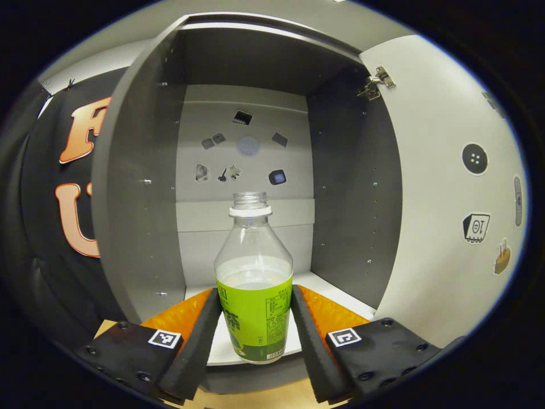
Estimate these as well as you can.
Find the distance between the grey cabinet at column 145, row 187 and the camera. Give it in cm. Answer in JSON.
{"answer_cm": 17.9}
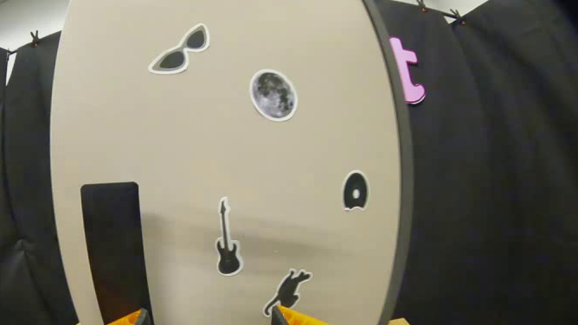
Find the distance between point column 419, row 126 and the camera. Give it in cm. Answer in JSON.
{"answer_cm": 39.2}
